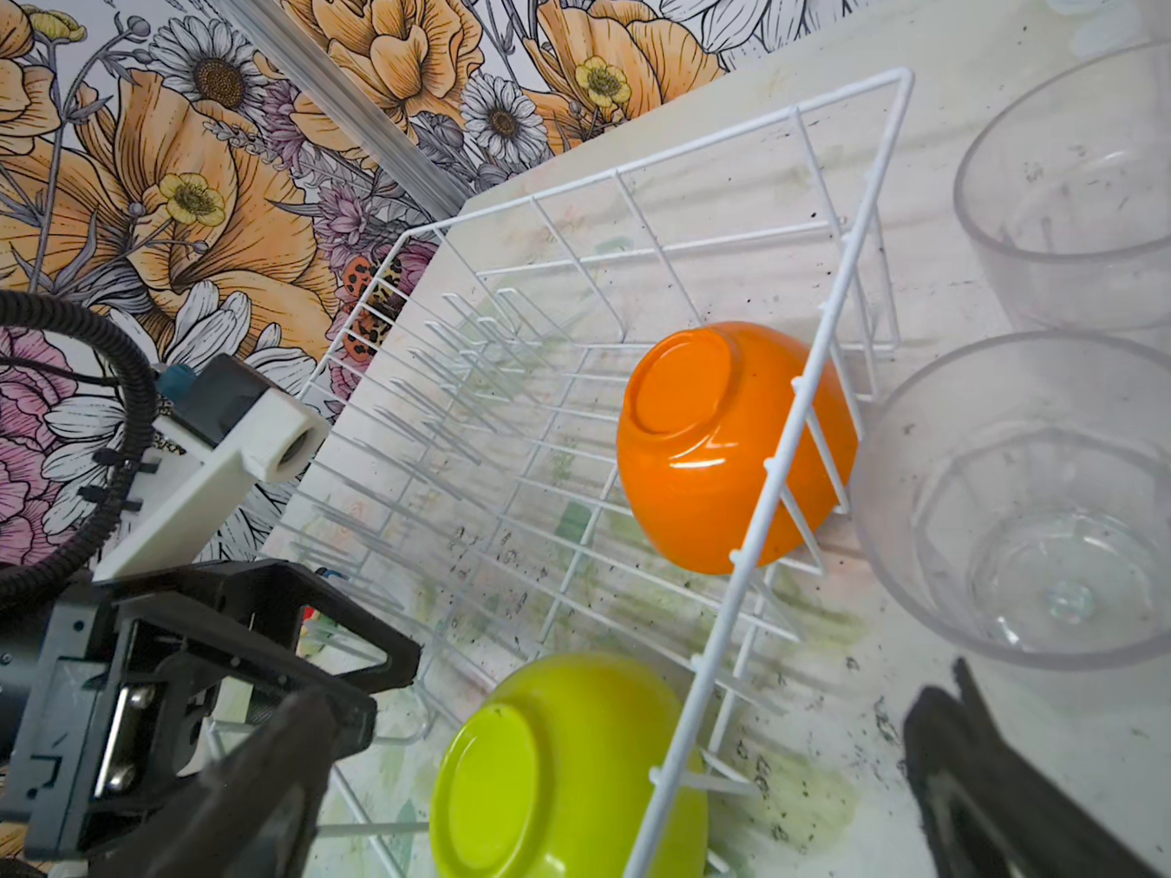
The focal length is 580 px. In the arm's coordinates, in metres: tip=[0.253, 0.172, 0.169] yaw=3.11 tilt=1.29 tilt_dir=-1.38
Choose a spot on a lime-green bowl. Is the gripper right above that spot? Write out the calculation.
Lime-green bowl: at (550, 773)
Spot straight below the gripper: (910, 840)
Offset right in the picture ≈ -0.087 m
Offset up in the picture ≈ 0.016 m
Picture right, in the arm's axes = (cos(yaw), sin(yaw)) = (cos(3.11), sin(3.11)) = (-1.000, 0.032)
Picture up, in the arm's axes = (-sin(yaw), cos(yaw)) = (-0.032, -1.000)
Move = offset right × picture right + offset up × picture up = -0.087 × (-1.000, 0.032) + 0.016 × (-0.032, -1.000) = (0.086, -0.019) m
Goal = tip + move = (0.253, 0.172) + (0.086, -0.019) = (0.339, 0.153) m
Distance to move = √(0.086² + (-0.019)²) = 0.088 m
Lined up (within 0.02 m)? 0.088 ≥ 0.02, so no
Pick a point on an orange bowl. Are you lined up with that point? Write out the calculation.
Orange bowl: at (710, 450)
Spot straight below the gripper: (910, 840)
Offset right in the picture ≈ -0.018 m
Offset up in the picture ≈ 0.112 m
Picture right, in the arm's axes = (cos(yaw), sin(yaw)) = (cos(3.11), sin(3.11)) = (-1.000, 0.032)
Picture up, in the arm's axes = (-sin(yaw), cos(yaw)) = (-0.032, -1.000)
Move = offset right × picture right + offset up × picture up = -0.018 × (-1.000, 0.032) + 0.112 × (-0.032, -1.000) = (0.014, -0.113) m
Goal = tip + move = (0.253, 0.172) + (0.014, -0.113) = (0.267, 0.059) m
Distance to move = √(0.014² + (-0.113)²) = 0.114 m
Lined up (within 0.02 m)? 0.114 ≥ 0.02, so no
